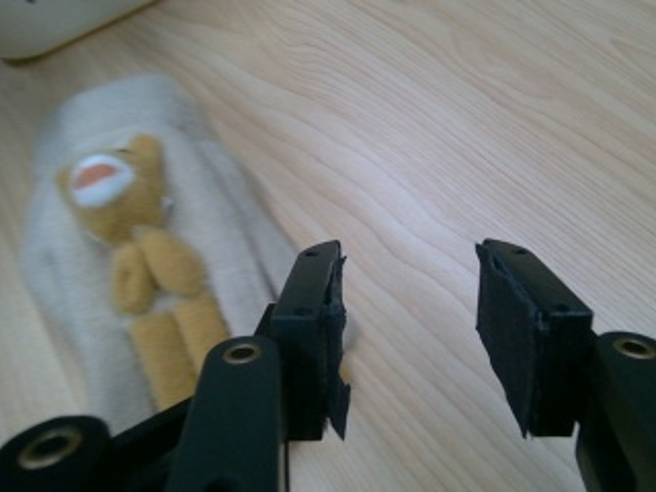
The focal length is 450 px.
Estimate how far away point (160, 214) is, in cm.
17.5
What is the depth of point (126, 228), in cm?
16.8
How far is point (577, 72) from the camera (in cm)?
25.1
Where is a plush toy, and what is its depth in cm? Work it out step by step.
Location: (111, 183)
Opposite edges: (106, 290), (194, 251)
Size in the image = √((194 − 106)² + (290 − 251)²) = 96 px
Actual size ≈ 3.5 cm
Depth = focal length × actual size / size in the image = 450 × 3.5 / 96 = 16.4 cm
